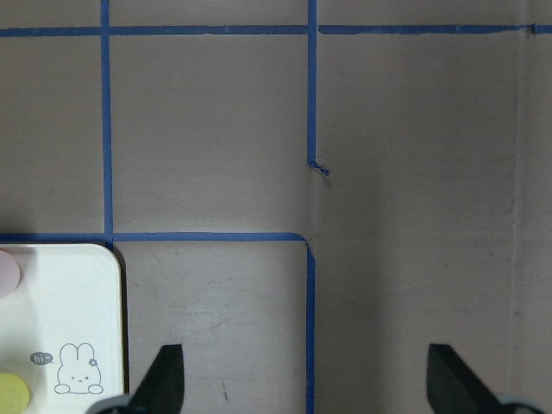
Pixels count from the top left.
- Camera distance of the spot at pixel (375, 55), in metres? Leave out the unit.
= 0.460
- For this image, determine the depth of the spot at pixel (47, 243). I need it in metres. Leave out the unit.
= 0.472
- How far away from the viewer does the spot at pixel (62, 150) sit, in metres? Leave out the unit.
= 0.468
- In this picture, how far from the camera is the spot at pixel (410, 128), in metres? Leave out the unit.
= 0.463
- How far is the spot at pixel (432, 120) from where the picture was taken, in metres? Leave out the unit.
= 0.463
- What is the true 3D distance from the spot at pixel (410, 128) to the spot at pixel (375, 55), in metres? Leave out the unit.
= 0.092
